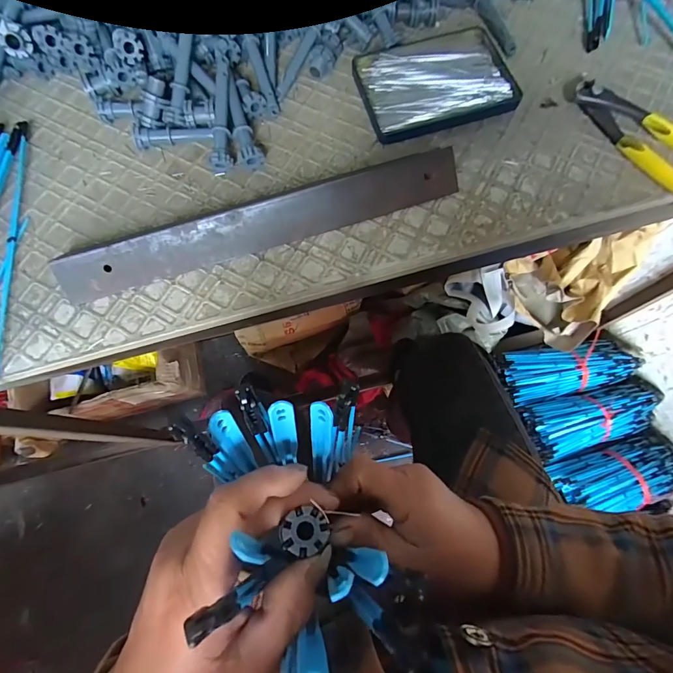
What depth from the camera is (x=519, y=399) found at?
0.841m

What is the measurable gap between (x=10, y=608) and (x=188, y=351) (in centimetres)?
71.7

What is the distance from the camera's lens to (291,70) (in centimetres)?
35.0

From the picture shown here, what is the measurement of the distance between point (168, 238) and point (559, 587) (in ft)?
1.133

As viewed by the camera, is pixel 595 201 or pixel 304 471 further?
pixel 595 201

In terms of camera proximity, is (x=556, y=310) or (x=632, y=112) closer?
(x=632, y=112)

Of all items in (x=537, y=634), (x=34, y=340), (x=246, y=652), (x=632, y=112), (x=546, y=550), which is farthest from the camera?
(x=632, y=112)

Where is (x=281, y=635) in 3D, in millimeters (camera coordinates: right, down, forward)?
(-24, 130, 169)

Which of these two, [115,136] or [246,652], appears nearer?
[246,652]

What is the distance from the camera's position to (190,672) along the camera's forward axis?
0.504 feet

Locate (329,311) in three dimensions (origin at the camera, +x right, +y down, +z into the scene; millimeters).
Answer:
(-19, -63, 984)

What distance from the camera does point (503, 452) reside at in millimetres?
415

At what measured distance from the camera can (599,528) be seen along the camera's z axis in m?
0.254

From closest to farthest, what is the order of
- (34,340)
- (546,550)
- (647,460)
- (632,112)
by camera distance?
(546,550) → (34,340) → (632,112) → (647,460)

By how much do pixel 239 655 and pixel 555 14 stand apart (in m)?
0.553

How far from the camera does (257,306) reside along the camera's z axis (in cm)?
30.0

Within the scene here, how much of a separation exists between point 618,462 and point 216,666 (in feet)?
2.931

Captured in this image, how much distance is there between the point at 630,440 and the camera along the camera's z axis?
85.8 cm

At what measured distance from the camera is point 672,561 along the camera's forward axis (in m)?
0.233

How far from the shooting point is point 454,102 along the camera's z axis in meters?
0.345

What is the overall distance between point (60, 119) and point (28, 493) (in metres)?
1.002

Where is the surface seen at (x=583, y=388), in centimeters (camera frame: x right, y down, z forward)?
(54.2, 11.5, 85.5)

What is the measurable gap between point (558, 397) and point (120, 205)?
887mm
